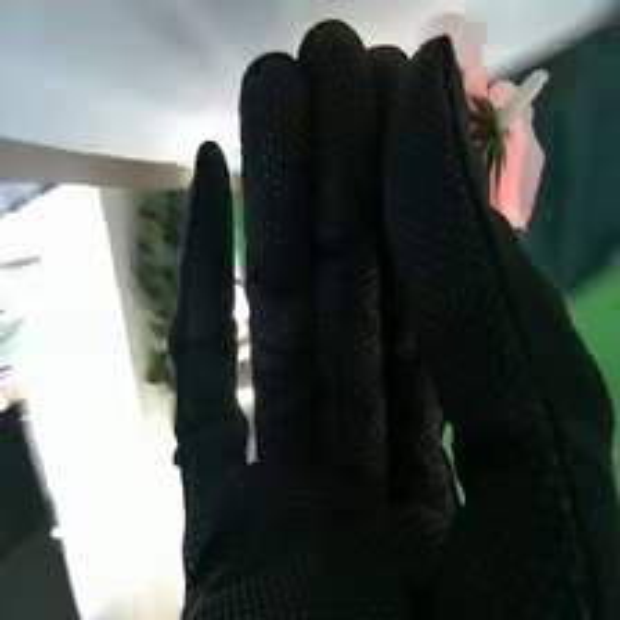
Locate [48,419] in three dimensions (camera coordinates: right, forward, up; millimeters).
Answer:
(-2032, 2379, -482)

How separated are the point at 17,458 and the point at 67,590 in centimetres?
19.0

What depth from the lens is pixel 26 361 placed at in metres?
2.33

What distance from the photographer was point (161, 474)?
2.56 meters

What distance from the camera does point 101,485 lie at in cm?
247.1

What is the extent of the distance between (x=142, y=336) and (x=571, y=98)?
8.788 ft

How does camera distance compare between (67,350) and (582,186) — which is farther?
(67,350)

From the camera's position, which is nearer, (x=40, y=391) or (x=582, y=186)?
(x=582, y=186)

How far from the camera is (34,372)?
7.687 feet

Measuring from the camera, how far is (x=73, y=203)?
7.471ft

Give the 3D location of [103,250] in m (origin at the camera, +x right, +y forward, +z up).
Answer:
(-1.575, 2.335, 0.243)

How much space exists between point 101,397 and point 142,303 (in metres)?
0.51

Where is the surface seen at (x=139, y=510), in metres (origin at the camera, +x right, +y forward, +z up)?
(-1.411, 2.527, -0.929)

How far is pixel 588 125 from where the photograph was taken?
594mm

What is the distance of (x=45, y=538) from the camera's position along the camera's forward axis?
637 mm

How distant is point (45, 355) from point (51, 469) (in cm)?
50.8

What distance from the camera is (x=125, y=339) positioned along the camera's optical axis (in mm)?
2423

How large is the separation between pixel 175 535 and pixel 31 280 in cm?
153.3

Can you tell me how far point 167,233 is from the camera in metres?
2.43

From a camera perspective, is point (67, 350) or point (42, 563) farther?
point (67, 350)

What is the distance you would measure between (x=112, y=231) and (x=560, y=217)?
8.708 feet
